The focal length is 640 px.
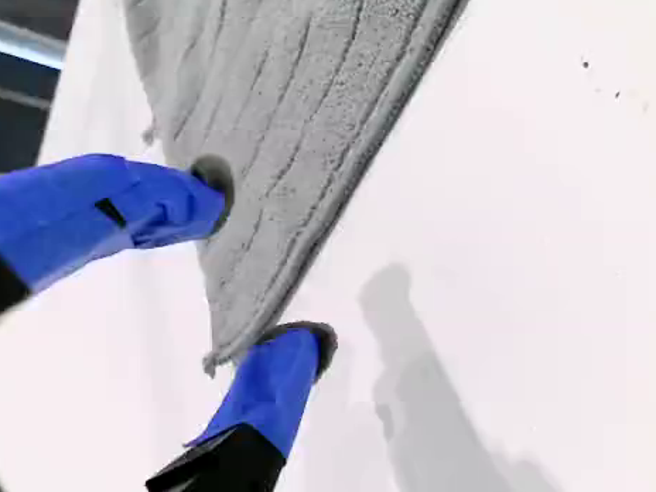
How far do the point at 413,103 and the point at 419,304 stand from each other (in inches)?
1.99

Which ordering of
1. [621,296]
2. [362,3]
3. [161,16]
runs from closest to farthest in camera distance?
[621,296], [362,3], [161,16]

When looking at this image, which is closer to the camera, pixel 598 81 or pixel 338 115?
pixel 598 81

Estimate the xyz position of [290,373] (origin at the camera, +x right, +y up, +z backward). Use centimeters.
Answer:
(-0.7, -2.4, -12.1)

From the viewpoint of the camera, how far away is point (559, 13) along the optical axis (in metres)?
0.13

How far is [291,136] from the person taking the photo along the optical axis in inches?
7.92

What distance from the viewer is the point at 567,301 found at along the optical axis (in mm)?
118

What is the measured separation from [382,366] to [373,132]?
0.06 m

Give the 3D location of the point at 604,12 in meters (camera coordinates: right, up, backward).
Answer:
(0.053, 0.045, -0.121)

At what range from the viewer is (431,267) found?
0.475ft

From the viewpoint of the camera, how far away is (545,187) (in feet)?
0.41

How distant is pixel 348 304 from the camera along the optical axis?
0.542ft

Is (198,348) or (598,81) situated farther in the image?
(198,348)

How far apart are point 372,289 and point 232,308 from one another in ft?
0.23

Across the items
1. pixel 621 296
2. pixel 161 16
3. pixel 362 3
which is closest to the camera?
pixel 621 296

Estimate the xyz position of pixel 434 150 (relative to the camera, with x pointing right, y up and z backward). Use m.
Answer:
(0.025, 0.022, -0.150)

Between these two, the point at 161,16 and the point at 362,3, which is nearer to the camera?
the point at 362,3

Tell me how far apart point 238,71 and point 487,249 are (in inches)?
5.49

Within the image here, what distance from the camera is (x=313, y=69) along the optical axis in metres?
0.20

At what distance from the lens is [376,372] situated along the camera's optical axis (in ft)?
0.51

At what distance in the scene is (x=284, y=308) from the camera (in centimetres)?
19.3

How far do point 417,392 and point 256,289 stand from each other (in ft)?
0.26

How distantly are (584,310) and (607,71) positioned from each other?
0.04 m
